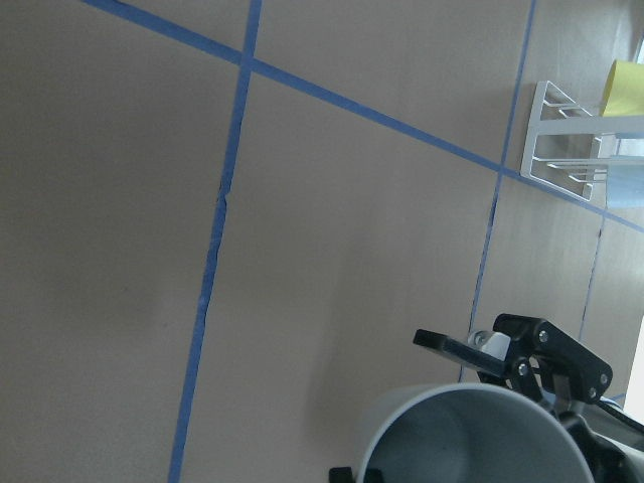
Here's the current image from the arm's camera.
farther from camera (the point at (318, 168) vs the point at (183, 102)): the point at (318, 168)
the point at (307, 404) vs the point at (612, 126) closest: the point at (307, 404)
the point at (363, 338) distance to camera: 485 mm
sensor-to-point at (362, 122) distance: 439 mm
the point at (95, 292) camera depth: 305 mm
